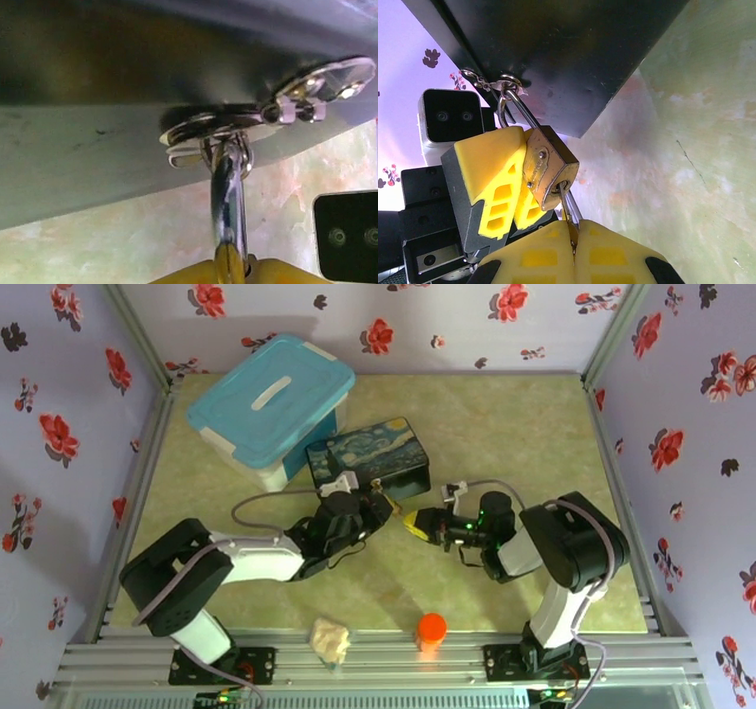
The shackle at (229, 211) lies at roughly 7.4 centimetres from the camera.
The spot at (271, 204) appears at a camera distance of 31.8 centimetres.
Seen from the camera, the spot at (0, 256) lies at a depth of 15.8 centimetres.
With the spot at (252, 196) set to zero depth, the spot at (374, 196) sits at -11.4 centimetres.
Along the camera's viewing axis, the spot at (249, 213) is 29.1 centimetres out.
